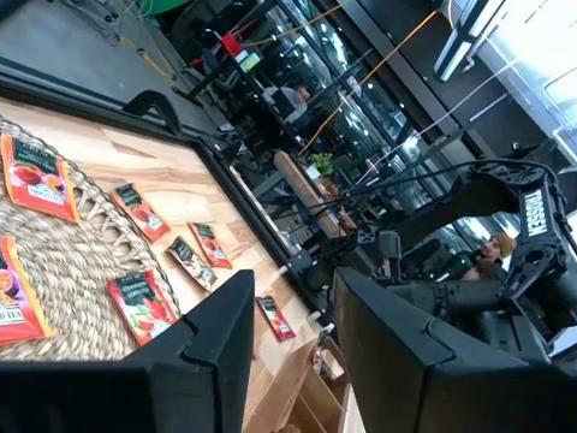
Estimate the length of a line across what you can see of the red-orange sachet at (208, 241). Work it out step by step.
True size: about 7.8 cm
Endpoints: (198, 222), (222, 267)
Size in pixels = sqrt((222 - 198)^2 + (267 - 222)^2) = 51 px
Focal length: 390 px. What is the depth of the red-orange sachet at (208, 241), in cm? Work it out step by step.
Depth = focal length * true size / size in pixels = 390 * 7.8 / 51 = 59.6 cm
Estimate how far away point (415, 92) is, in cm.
353.5
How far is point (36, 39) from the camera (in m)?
2.399
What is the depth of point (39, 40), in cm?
240.1
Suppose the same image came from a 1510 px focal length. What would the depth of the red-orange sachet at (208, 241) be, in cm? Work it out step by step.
Depth = focal length * true size / size in pixels = 1510 * 7.8 / 51 = 230.9 cm
